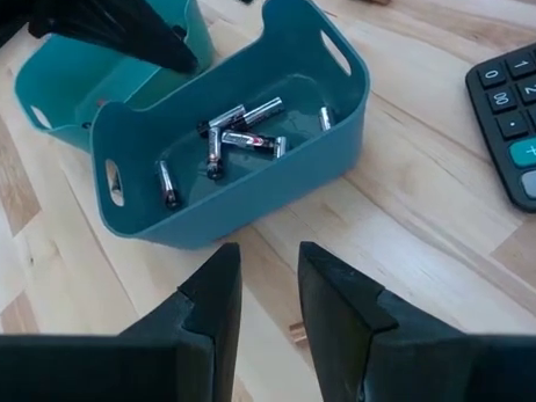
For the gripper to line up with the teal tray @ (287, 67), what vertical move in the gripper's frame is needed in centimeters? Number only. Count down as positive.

-4.6

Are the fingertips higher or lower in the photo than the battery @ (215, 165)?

Lower

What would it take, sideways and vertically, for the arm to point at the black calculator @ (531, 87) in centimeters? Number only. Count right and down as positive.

[18.4, -3.8]

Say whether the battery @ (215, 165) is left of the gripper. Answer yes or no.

Yes

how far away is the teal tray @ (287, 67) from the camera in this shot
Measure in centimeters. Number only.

33.8

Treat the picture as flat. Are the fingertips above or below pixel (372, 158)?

Below

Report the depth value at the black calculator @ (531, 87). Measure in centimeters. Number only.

24.1

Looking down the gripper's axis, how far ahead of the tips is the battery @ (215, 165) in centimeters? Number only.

22.2

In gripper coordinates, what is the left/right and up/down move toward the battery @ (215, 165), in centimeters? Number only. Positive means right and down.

[-2.4, 3.3]

